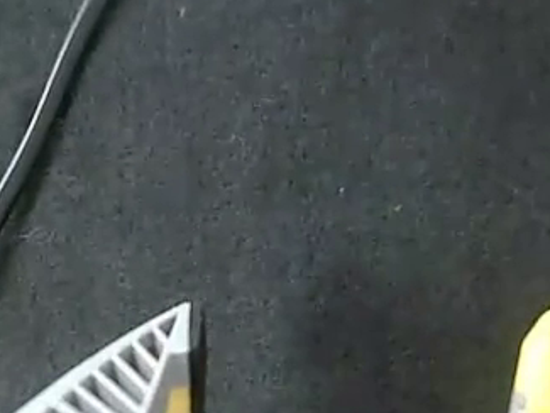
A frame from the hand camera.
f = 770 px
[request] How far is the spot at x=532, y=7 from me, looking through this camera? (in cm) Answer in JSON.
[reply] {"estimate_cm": 15.7}
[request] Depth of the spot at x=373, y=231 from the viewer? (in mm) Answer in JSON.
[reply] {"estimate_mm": 155}
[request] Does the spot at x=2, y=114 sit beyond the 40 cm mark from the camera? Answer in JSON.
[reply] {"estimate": false}
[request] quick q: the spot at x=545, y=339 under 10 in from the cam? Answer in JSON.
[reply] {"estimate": true}
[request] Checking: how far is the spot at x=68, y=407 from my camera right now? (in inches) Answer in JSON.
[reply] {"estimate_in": 3.9}
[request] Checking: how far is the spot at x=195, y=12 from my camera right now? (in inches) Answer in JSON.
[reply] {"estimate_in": 6.9}
